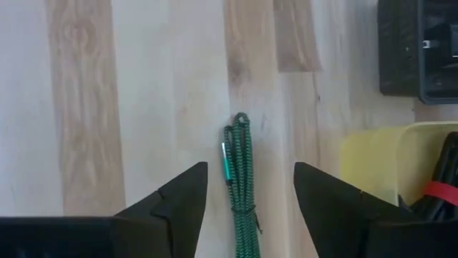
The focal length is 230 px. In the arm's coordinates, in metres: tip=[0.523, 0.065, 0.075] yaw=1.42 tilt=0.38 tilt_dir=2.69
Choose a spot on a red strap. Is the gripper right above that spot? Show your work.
Red strap: pixel (439, 190)
Going straight down, the gripper lands at: (230, 153)
Offset right in the image ~ 0.177 m
Offset up in the image ~ -0.032 m
Image right, in the arm's axes = (cos(yaw), sin(yaw)) = (cos(1.42), sin(1.42)) = (0.150, 0.989)
Image up, in the arm's axes = (-sin(yaw), cos(yaw)) = (-0.989, 0.150)
Move = offset right * image right + offset up * image up = 0.177 * (0.150, 0.989) + (-0.032) * (-0.989, 0.150) = (0.058, 0.170) m
Goal = tip + move = (0.523, 0.065) + (0.058, 0.170) = (0.581, 0.235) m
Length of the move = sqrt(0.058**2 + 0.170**2) = 0.180 m
Lined up (within 0.02 m)? 0.180 >= 0.02, so no
